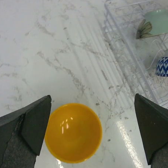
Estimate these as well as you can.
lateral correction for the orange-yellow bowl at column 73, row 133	left: 4.3 centimeters
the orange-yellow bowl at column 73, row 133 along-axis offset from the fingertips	3.1 centimeters
